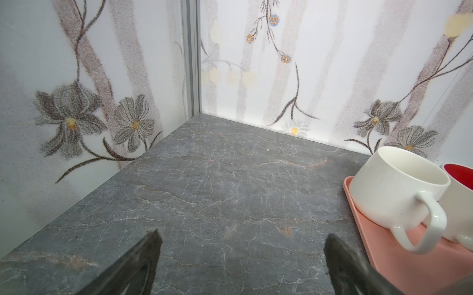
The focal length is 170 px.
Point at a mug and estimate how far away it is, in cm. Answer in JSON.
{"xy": [398, 185], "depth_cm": 21.0}
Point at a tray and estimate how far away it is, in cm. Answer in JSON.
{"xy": [419, 273], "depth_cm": 19.7}
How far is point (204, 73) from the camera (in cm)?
48.1
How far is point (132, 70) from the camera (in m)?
0.311
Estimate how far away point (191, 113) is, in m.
0.517
